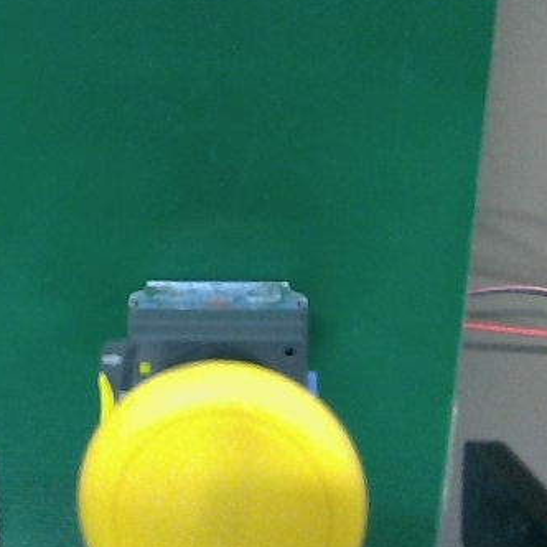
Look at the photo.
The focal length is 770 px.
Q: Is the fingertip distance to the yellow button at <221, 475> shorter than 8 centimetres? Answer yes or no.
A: Yes.
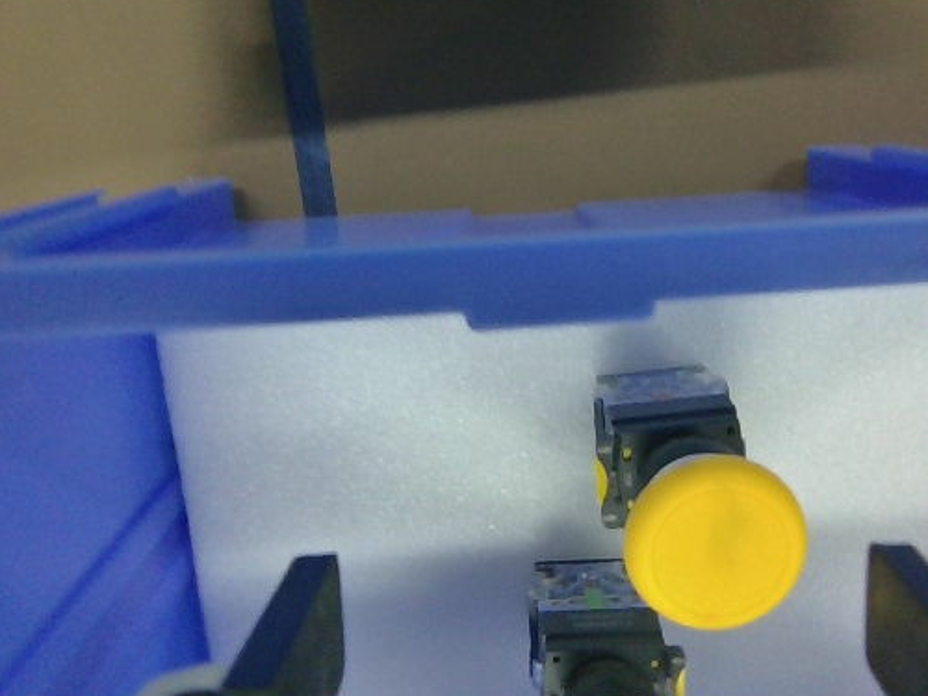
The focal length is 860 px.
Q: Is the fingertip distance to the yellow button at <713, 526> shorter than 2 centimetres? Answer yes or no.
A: No.
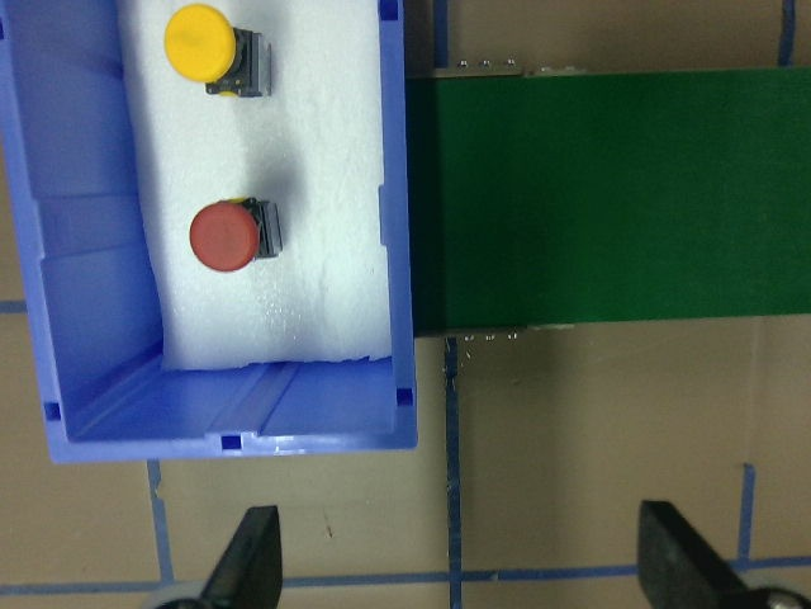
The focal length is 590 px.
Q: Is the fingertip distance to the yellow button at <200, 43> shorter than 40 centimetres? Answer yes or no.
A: Yes.
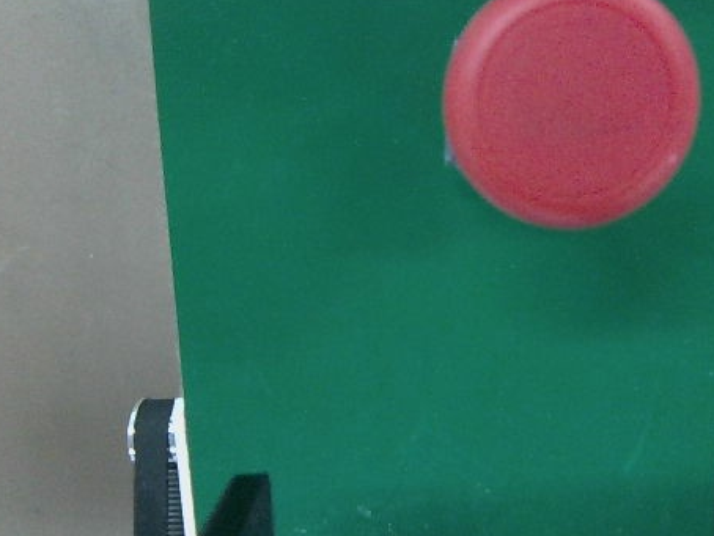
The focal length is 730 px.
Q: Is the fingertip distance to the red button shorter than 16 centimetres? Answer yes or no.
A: Yes.
